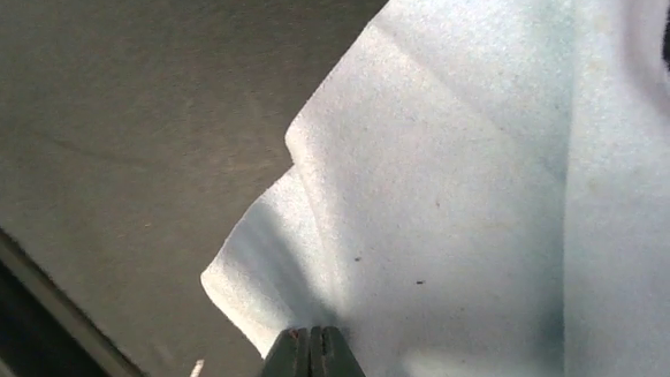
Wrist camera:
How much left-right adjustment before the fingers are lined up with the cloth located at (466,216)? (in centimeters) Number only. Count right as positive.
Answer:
+2.8
